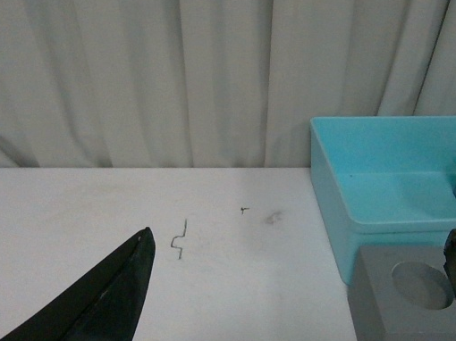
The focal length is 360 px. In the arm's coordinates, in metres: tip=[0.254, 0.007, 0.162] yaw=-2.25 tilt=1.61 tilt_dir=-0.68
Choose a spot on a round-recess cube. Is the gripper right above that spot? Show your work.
Round-recess cube: pixel (413, 308)
Going straight down, the gripper lands: below the image
Gap right in the image ≈ 0.121 m
Gap up in the image ≈ 0.116 m
Image right, in the arm's axes = (cos(yaw), sin(yaw)) = (cos(-2.25), sin(-2.25)) = (-0.628, -0.778)
Image up, in the arm's axes = (-sin(yaw), cos(yaw)) = (0.778, -0.628)
Move = gap right * image right + gap up * image up = 0.121 * (-0.628, -0.778) + 0.116 * (0.778, -0.628) = (0.014, -0.167) m
Target = tip + move = (0.254, 0.007) + (0.014, -0.167) = (0.268, -0.160) m
Length of the move = sqrt(0.014^2 + (-0.167)^2) = 0.168 m
Lined up (within 0.02 m)? 0.168 >= 0.02, so no
